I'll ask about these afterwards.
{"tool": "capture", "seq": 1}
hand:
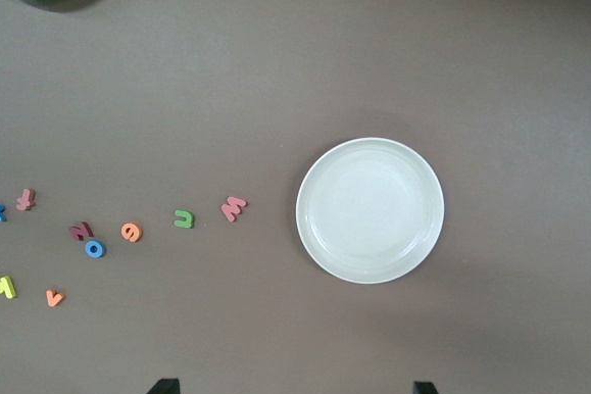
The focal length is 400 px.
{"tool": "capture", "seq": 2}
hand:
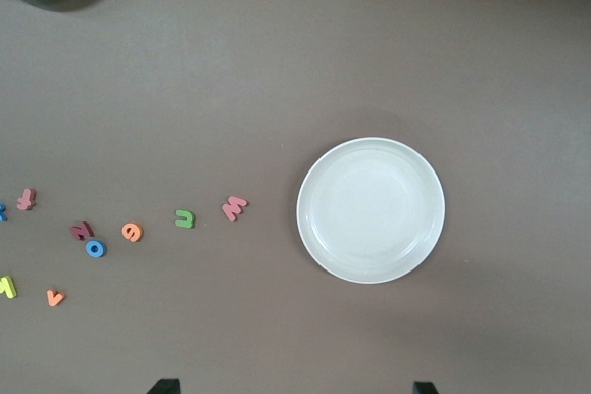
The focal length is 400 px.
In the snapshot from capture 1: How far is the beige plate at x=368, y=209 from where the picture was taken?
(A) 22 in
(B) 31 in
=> (A)
